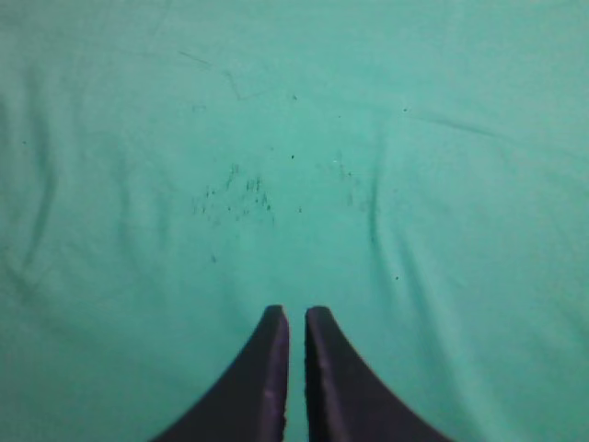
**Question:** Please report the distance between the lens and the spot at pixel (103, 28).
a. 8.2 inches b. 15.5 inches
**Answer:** b

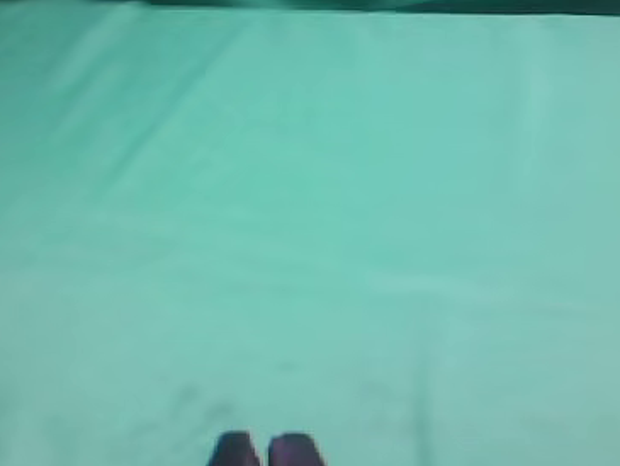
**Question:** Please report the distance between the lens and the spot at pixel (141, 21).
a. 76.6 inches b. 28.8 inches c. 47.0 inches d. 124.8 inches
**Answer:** b

